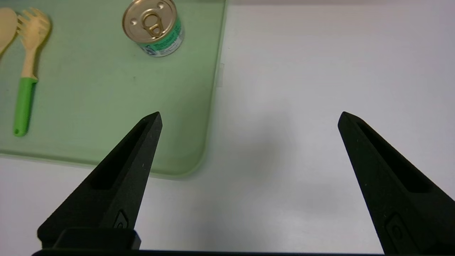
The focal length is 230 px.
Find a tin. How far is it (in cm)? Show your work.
Position in the image: (150, 22)
Endpoints: (123, 28), (182, 28)
Apparent size = 182 - 123 = 59 px
Actual size ≈ 6.9 cm
Distance from the camera = focal length × actual size / apparent size = 230 × 6.9 / 59 = 26.9 cm
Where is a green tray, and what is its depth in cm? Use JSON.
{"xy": [106, 84], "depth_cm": 29.4}
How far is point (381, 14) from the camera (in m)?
0.29
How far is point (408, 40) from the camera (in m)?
0.27
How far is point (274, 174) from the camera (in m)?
0.24
